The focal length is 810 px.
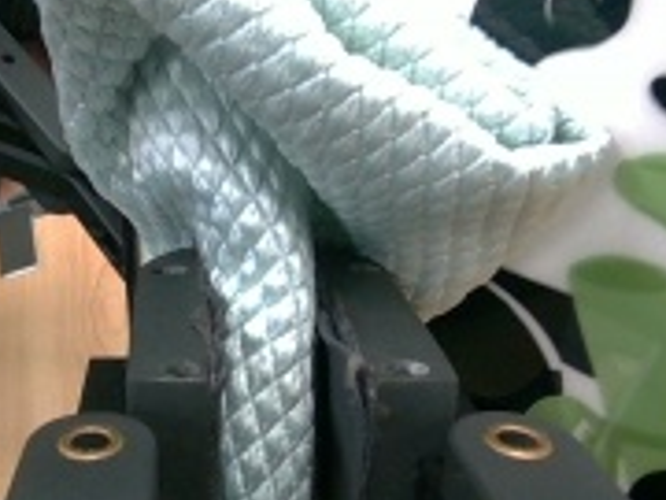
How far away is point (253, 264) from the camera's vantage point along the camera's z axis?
0.083 metres

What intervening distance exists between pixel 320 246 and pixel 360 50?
0.025 m

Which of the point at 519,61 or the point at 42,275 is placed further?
the point at 42,275

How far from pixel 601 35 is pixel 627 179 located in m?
0.014

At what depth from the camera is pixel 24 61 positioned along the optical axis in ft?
0.515

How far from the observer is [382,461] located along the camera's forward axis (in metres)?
0.074

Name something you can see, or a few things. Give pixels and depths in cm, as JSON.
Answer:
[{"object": "light-green cloth", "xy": [279, 183], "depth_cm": 8.5}]

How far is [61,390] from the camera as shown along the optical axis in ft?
1.140

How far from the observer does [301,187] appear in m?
0.087

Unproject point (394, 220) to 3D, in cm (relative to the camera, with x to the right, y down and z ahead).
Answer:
(0.6, -0.3, 8.4)

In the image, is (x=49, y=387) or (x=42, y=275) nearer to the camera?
(x=49, y=387)

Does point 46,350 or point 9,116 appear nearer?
point 9,116

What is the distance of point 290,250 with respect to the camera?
8.4 cm

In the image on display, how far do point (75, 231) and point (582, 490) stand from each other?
14.84 inches

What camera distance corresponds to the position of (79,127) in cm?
8.9

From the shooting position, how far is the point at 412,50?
2.97 inches

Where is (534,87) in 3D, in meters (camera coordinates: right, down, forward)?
(0.017, -0.014, 0.074)

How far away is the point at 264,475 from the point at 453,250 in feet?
0.097
